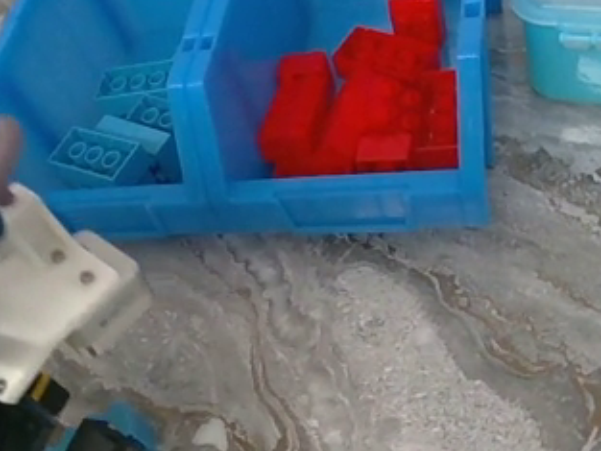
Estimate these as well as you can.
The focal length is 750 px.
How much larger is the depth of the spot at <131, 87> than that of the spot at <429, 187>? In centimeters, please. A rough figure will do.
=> 18 cm.
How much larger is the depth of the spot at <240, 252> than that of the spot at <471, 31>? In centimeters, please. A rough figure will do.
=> 10 cm.
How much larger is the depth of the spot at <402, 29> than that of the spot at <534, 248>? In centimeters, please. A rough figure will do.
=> 9 cm.
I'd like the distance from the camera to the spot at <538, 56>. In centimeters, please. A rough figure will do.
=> 45 cm.
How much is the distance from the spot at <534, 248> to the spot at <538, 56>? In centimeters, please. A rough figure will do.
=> 11 cm.
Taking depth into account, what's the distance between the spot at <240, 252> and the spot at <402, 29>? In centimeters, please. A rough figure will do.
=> 18 cm.
